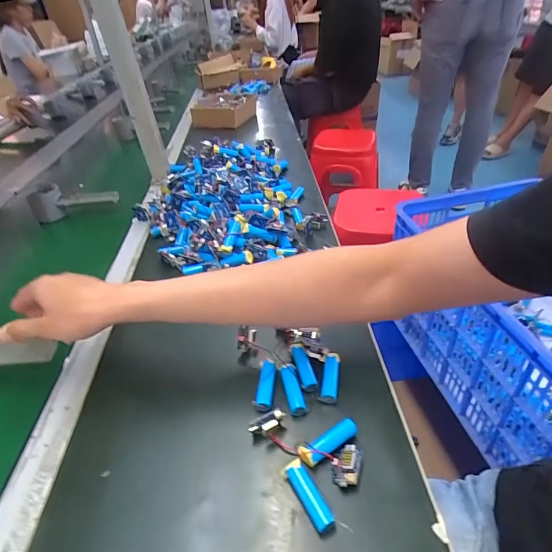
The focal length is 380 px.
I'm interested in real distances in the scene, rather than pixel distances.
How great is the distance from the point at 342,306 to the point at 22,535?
0.309 meters

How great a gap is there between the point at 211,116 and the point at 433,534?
101.6cm

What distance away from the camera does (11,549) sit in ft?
0.914

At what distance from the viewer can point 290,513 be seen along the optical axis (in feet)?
0.934

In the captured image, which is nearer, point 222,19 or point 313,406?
point 313,406

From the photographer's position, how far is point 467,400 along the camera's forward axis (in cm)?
72.6

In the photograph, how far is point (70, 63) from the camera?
1.964m

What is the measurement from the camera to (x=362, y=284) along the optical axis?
12.71 inches

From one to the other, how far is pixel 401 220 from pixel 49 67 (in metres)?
2.175

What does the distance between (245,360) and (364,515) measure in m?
0.192

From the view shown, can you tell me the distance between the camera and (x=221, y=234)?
53.1cm

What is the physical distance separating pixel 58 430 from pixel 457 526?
0.420 m

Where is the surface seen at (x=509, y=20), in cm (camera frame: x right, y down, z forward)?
(91.8, -100.3, 147.2)

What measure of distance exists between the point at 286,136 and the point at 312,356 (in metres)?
0.814

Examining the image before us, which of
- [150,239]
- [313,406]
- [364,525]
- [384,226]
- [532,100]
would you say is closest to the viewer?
[364,525]

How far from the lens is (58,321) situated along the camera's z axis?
32.8 centimetres

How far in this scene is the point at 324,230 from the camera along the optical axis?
584mm

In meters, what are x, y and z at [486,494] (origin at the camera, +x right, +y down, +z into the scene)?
(0.248, 0.257, 0.442)

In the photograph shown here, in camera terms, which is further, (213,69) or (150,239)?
(213,69)

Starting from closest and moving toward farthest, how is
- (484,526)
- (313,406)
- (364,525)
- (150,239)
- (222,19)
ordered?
1. (364,525)
2. (313,406)
3. (484,526)
4. (150,239)
5. (222,19)

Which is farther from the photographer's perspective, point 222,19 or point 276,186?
point 222,19

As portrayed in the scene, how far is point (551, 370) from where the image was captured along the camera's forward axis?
50.0cm

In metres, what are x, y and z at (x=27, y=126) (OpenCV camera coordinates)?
(-0.733, -0.443, 1.108)
